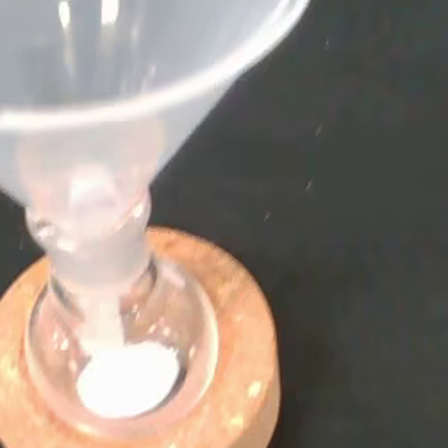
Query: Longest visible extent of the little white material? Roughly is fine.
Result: 3 cm
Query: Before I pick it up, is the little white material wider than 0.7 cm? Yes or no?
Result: Yes
